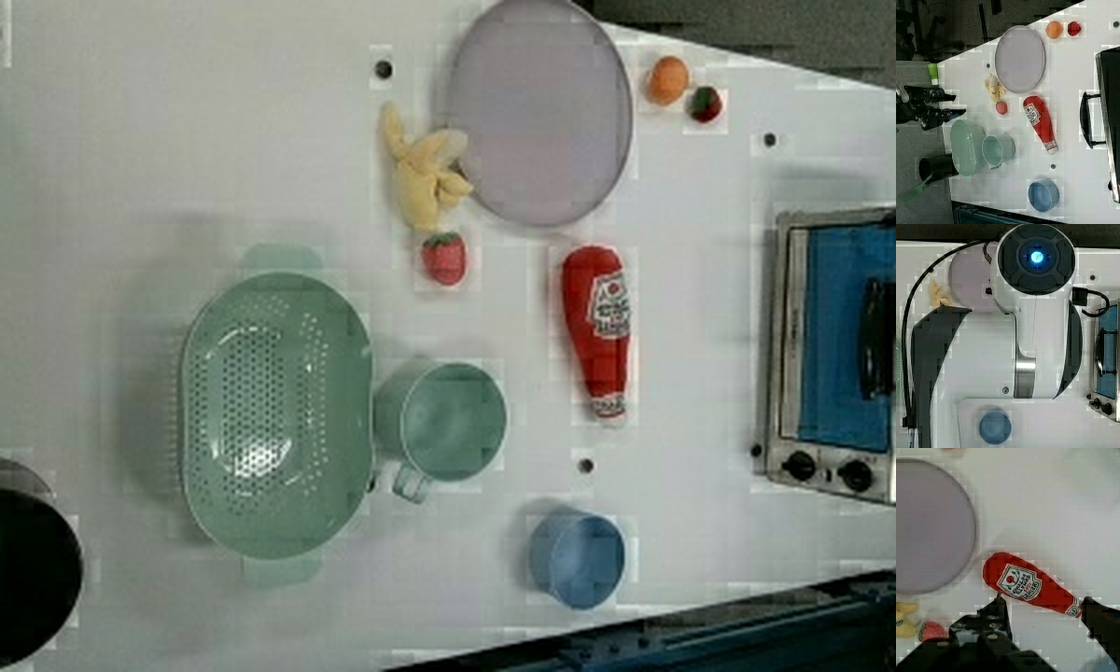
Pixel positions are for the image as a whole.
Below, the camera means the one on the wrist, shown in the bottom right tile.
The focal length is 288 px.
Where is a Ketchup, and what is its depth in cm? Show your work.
Pixel: (1030, 585)
Opposite edges: (1027, 602), (1040, 569)
Size in pixels = √((1040 − 1027)² + (602 − 569)²) = 35 px
Actual size ≈ 6.0 cm
Distance = focal length × actual size / size in pixels = 288 × 6.0 / 35 = 49.4 cm
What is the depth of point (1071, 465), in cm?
54.8
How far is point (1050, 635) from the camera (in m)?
0.535
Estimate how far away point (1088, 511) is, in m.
0.546
